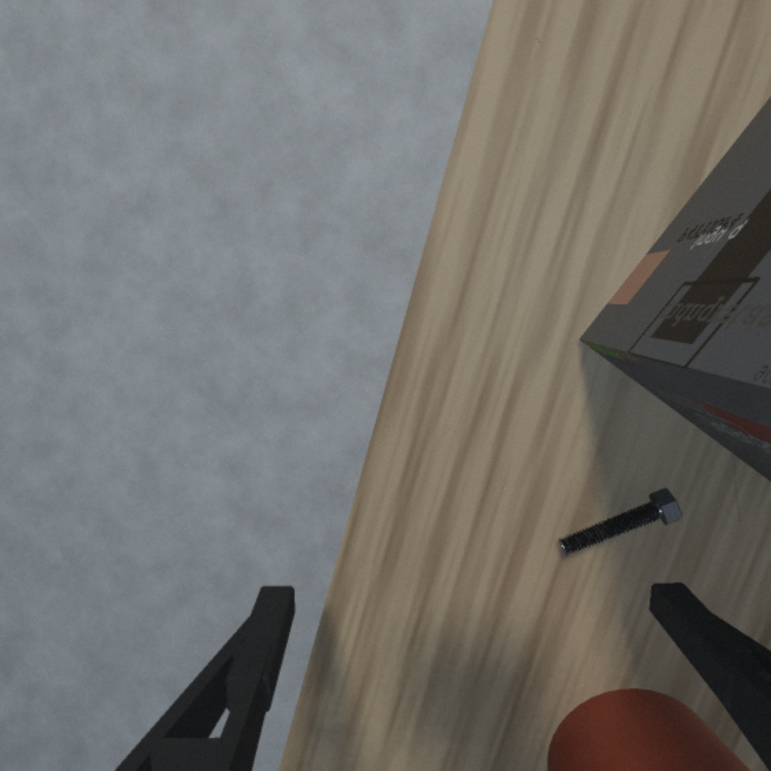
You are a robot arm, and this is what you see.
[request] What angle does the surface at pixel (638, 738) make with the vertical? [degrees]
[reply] 9
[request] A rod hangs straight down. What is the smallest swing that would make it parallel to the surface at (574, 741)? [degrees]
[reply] 9
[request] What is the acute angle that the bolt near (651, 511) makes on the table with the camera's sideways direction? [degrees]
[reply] 25
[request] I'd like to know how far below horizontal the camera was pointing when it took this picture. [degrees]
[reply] 81
